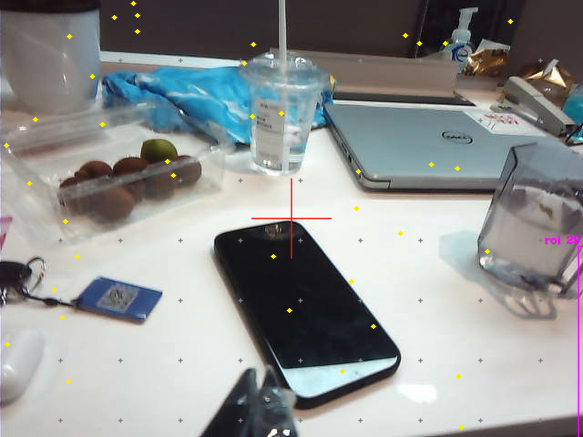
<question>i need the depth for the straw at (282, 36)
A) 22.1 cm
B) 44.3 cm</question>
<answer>B</answer>
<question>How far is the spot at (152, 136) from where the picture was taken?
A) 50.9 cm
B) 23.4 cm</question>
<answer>A</answer>
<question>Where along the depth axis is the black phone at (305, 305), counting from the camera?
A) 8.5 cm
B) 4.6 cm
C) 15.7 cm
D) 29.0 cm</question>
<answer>D</answer>
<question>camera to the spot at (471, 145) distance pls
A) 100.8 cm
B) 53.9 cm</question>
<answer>B</answer>
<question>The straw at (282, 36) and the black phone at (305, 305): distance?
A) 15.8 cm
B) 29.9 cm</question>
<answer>B</answer>
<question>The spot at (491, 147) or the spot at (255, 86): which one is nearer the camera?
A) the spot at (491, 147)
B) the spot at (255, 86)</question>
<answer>B</answer>
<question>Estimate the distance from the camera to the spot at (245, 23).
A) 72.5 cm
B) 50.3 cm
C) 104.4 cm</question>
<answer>A</answer>
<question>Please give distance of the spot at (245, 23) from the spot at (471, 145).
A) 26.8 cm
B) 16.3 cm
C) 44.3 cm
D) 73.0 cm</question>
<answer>C</answer>
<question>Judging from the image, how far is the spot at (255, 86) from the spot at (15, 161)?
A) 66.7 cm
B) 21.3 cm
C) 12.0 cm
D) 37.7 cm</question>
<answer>B</answer>
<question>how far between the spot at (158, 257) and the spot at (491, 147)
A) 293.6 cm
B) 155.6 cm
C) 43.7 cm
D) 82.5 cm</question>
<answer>C</answer>
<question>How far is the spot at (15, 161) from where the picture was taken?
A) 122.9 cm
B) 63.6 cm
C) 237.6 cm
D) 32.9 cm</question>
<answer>D</answer>
